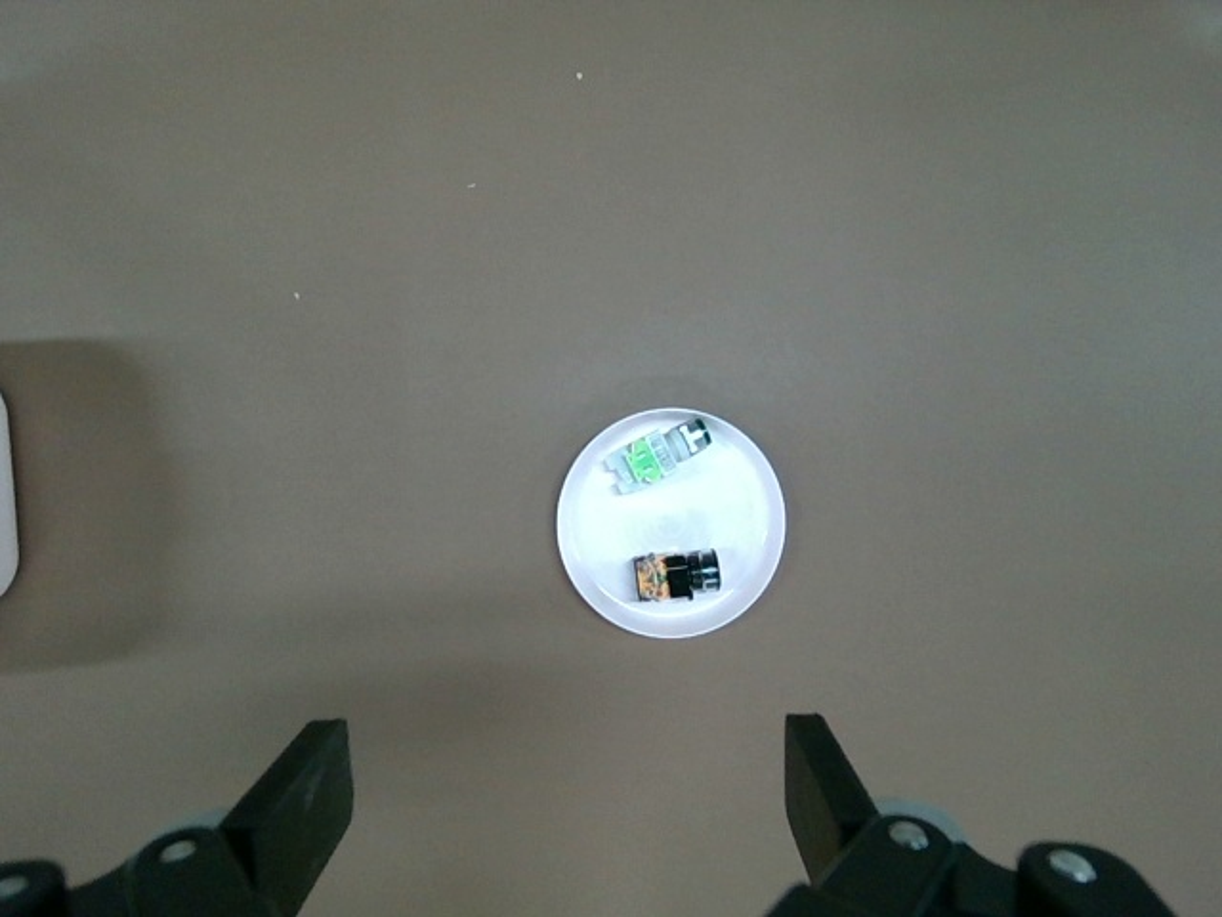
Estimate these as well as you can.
<question>narrower than 320 millimeters, the white plate near <722, 505>?</question>
<answer>Yes</answer>
<question>Looking at this photo, what's the depth of the white plate near <722, 505>? I need it in mm.</question>
<answer>611 millimeters</answer>
